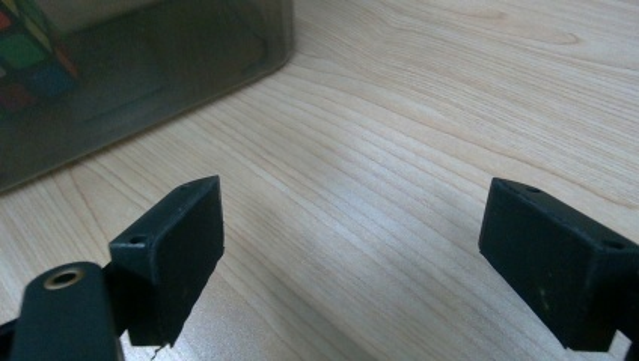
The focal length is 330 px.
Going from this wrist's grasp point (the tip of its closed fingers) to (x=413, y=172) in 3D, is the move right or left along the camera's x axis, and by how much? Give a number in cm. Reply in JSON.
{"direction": "right", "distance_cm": 3.2}

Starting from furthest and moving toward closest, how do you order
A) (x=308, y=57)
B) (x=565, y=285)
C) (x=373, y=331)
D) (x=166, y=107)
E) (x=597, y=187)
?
(x=308, y=57), (x=166, y=107), (x=597, y=187), (x=373, y=331), (x=565, y=285)

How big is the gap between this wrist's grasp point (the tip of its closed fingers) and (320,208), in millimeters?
25

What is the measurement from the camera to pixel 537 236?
0.241 ft

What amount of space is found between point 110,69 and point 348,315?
13.6 centimetres

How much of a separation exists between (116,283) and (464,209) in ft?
0.39

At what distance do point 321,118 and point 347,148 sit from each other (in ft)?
0.07

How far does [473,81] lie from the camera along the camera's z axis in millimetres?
168

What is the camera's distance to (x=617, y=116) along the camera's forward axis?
14.9 cm

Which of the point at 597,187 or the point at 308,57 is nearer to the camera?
the point at 597,187

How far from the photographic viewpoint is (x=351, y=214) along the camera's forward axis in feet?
0.43

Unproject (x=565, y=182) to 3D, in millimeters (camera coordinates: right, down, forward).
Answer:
(101, 1, 133)

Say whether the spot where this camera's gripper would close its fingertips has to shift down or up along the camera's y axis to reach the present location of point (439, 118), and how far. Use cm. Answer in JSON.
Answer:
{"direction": "up", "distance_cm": 3.6}

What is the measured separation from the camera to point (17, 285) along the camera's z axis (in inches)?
4.98

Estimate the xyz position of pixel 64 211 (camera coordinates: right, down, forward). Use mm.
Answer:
(-113, 14, 144)

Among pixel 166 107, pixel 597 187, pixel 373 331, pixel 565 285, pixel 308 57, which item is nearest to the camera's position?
pixel 565 285

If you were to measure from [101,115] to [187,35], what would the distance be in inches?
2.09

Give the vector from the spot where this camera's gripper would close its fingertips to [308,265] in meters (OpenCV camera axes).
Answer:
(-0.013, 0.025, 0.010)

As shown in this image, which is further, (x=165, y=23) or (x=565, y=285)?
(x=165, y=23)

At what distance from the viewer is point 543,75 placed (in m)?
0.17

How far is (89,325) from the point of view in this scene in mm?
49

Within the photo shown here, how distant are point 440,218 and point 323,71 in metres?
0.10

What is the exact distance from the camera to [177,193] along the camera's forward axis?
0.269 ft

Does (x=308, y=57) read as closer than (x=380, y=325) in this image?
No

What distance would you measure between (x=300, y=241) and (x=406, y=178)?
0.05 meters

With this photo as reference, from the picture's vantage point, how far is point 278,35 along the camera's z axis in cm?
16.7

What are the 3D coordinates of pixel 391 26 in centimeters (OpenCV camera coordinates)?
(4.4, -9.4, 19.9)
